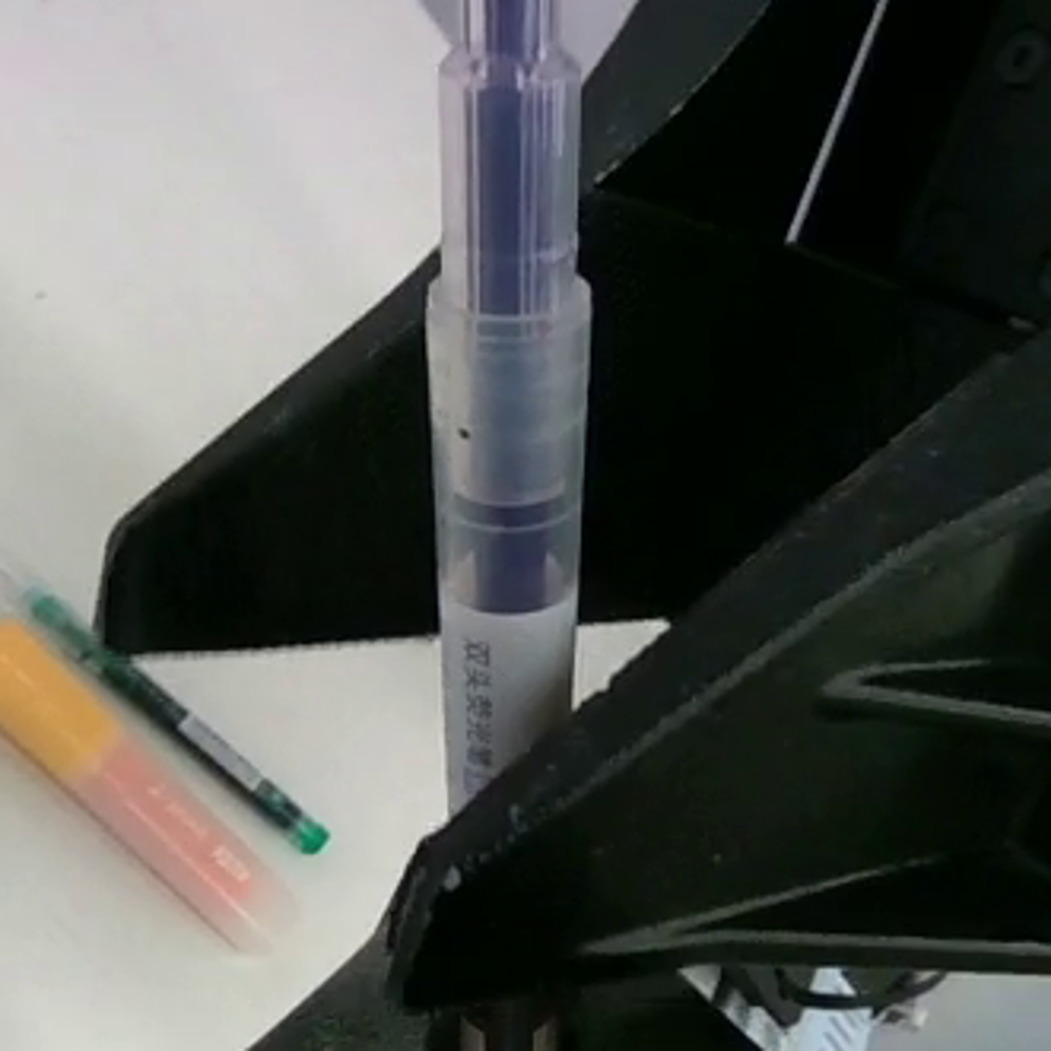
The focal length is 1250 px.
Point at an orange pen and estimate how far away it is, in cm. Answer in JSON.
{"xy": [7, 671], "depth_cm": 32.7}
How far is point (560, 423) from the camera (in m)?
0.083
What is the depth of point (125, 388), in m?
0.420
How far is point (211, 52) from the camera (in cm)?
53.7
